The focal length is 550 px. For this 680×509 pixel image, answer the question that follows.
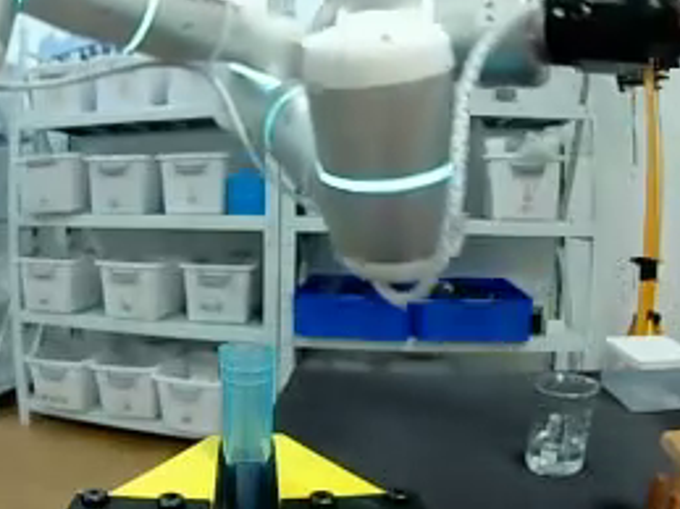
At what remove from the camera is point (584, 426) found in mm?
451

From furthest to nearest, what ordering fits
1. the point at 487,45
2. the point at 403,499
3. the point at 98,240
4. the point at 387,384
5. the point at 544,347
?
1. the point at 98,240
2. the point at 544,347
3. the point at 387,384
4. the point at 487,45
5. the point at 403,499

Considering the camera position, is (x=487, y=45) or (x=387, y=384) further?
(x=387, y=384)

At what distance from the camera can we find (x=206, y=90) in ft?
6.664

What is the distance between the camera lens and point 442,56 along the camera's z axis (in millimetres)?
323

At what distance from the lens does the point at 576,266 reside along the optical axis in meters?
2.318

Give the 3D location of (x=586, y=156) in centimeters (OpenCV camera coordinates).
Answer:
(108.6, -41.3, 222.2)

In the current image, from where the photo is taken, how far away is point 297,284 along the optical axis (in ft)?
7.318

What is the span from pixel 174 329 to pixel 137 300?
0.622ft

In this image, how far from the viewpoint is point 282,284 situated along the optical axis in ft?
6.461

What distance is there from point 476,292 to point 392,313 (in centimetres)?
47.6

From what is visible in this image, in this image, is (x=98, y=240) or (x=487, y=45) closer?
(x=487, y=45)

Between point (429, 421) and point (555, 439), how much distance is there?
0.599 feet

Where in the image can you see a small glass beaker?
(563, 418)

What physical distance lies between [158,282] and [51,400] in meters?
0.760

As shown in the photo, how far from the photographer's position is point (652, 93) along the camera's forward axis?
1.702 meters

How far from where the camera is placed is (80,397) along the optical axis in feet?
6.802

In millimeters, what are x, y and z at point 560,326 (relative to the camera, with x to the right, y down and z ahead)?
(875, 282, 2054)
